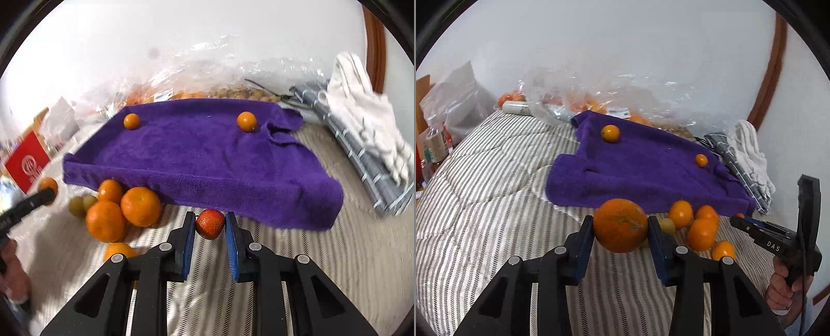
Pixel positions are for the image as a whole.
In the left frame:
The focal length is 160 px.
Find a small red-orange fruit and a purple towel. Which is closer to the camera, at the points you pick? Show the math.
Small red-orange fruit: at (210, 223), depth ≈ 10.5 cm
Purple towel: at (207, 160), depth ≈ 20.0 cm
Compare the depths: 10.5 < 20.0
Answer: small red-orange fruit
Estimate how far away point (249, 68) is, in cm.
26.9
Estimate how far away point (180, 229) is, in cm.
9.5
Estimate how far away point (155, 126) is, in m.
0.28
